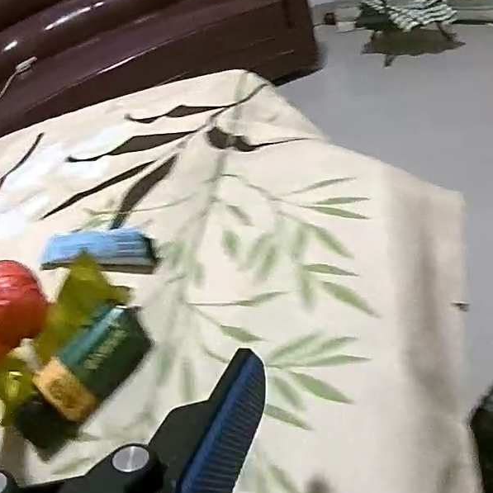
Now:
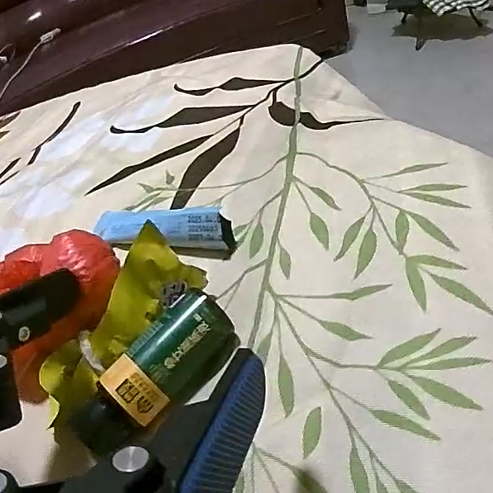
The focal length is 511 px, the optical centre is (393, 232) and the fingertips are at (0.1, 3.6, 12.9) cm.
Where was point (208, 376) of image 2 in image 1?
[128, 375]
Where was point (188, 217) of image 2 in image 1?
[117, 237]
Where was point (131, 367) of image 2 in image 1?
[60, 368]
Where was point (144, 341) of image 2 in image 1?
[70, 346]
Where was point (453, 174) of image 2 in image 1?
[359, 187]
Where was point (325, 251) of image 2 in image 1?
[233, 263]
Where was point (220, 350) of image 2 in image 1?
[141, 353]
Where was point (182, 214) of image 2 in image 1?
[113, 235]
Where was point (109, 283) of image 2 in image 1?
[33, 301]
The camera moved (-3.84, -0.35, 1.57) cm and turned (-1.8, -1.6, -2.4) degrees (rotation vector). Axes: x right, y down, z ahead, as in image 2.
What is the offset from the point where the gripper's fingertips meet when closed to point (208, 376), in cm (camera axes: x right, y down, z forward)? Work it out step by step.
Same point in image 1: (128, 375)
Lens distortion: too large to triangulate
Depth ≈ 17.1 cm
Right of the camera ≈ -6.7 cm
Down from the camera ≈ 5.2 cm
From the fingertips = (right, down, depth) − fingertips = (-6.7, 5.2, 17.1) − (0.1, 3.6, 12.9) = (-6.8, 1.6, 4.2) cm
Would the fingertips close on that exact spot? no
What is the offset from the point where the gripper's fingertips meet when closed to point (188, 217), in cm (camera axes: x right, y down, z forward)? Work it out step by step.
Same point in image 1: (117, 237)
Lens distortion: too large to triangulate
Depth ≈ 21.3 cm
Right of the camera ≈ -9.1 cm
Down from the camera ≈ -0.6 cm
From the fingertips = (right, down, depth) − fingertips = (-9.1, -0.6, 21.3) − (0.1, 3.6, 12.9) = (-9.2, -4.2, 8.4) cm
Would the fingertips close on that exact spot? no
